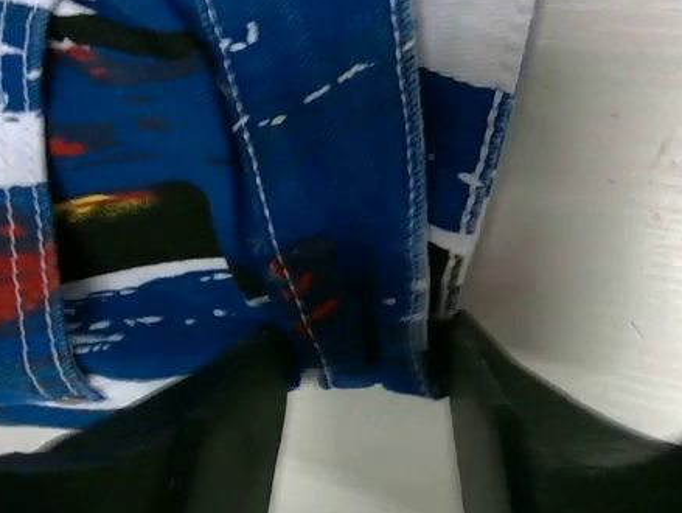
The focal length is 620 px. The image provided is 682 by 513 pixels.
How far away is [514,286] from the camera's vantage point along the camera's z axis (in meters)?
0.138

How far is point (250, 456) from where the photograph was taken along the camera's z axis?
0.111m

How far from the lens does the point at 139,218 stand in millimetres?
142

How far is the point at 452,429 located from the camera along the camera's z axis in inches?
6.58

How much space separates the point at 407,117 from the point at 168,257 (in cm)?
6.4

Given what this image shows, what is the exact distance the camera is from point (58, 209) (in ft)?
0.474

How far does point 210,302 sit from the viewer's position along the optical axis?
0.473 feet

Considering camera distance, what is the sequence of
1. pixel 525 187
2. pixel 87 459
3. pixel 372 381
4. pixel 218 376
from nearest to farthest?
pixel 87 459 < pixel 218 376 < pixel 525 187 < pixel 372 381

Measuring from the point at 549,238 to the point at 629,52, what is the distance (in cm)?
4.1

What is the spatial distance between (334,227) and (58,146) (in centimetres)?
6.4

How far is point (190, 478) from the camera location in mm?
80

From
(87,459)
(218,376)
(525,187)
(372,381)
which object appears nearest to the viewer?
(87,459)

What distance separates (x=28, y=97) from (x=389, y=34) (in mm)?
80

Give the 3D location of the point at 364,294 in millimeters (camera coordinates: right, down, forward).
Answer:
(5, 8, 134)

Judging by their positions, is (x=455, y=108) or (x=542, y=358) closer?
(x=455, y=108)

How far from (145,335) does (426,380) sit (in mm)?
68

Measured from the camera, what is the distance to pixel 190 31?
12.4 centimetres

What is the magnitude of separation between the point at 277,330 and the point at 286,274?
1.3 centimetres

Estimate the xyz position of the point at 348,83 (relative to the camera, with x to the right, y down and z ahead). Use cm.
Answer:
(0.2, -3.3, 11.7)

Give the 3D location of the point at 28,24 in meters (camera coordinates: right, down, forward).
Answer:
(-0.065, -0.049, 0.132)

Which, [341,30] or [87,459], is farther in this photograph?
[341,30]

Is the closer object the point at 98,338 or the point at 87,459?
the point at 87,459

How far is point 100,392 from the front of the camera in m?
0.158
